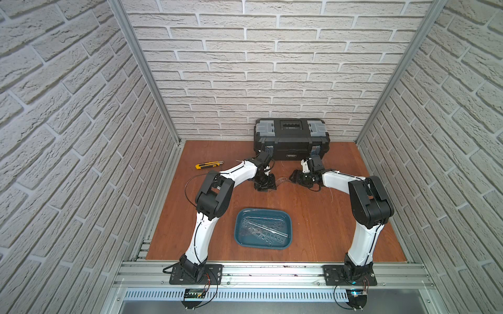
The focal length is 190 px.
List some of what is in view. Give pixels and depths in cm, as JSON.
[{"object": "clear triangular scale ruler", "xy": [267, 235], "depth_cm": 85.4}, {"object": "yellow utility knife", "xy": [205, 164], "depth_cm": 109.8}, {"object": "teal plastic tray", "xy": [255, 228], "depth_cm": 87.3}, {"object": "aluminium front rail", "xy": [236, 276], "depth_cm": 76.9}, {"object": "black plastic toolbox", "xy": [304, 139], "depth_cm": 100.7}]
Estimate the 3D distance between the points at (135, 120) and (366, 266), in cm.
107.7
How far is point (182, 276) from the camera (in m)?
0.745
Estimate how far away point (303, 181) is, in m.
0.909
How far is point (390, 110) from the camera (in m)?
0.979
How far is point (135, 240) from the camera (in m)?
0.872
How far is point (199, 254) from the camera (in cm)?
63.1
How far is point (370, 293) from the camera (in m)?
0.717
